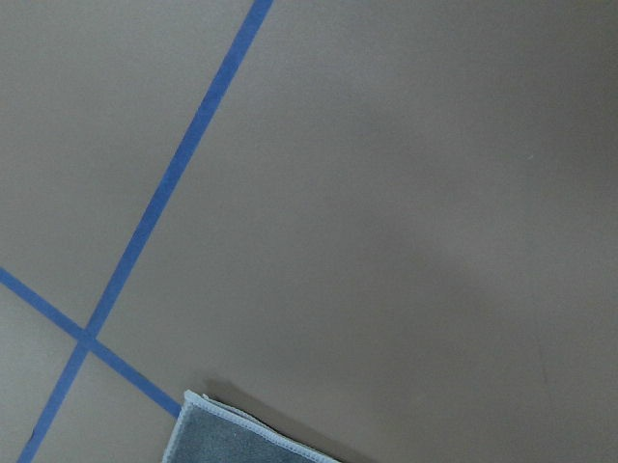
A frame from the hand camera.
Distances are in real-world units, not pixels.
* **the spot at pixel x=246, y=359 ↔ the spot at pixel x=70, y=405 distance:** 5.5 inches.
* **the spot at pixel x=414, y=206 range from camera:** 9.5 inches.
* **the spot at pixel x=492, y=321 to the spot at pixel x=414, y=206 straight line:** 2.9 inches.
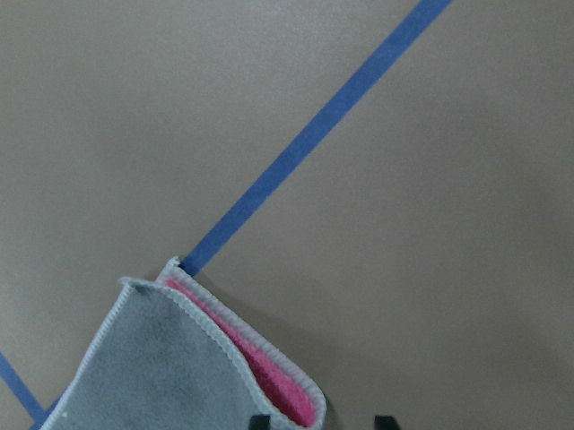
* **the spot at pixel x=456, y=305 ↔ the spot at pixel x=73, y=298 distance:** 7.8 inches.
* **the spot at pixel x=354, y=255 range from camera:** 7.5 inches.
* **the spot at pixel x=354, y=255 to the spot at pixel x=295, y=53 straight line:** 3.9 inches.
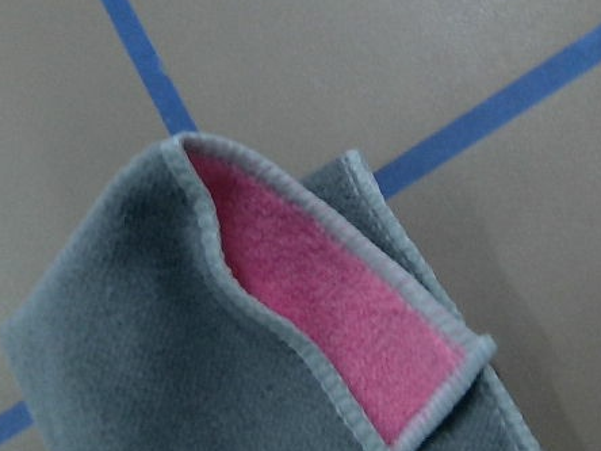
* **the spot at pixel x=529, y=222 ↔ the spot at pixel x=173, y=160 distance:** 4.2 inches.
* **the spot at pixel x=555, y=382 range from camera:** 6.8 inches.
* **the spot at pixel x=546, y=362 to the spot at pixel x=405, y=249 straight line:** 2.0 inches.
